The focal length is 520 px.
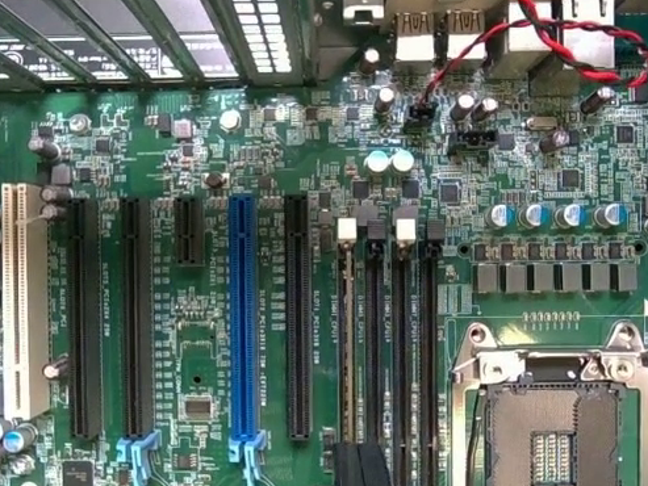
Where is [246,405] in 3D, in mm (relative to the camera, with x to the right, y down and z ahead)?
(-29, 61, 191)

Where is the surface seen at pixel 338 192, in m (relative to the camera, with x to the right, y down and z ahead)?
(0.006, -0.019, 0.199)

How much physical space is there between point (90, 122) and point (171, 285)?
71 millimetres

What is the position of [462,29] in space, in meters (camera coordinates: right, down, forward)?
(0.049, -0.075, 0.185)

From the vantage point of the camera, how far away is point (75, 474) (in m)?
0.19

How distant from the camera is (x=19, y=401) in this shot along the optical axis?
0.601ft

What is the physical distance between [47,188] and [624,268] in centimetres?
21.6

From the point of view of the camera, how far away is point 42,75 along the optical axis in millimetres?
202

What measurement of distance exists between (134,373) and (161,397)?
1.4cm

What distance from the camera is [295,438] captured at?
0.19 metres

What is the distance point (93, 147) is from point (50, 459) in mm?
123

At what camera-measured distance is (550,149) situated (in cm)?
19.4

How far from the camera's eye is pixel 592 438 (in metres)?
0.19

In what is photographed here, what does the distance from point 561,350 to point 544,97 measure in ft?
0.32

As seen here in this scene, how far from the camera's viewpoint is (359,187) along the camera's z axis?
198mm

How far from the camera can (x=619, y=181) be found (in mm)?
198

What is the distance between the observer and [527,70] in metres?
0.19

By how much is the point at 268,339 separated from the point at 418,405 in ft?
0.20
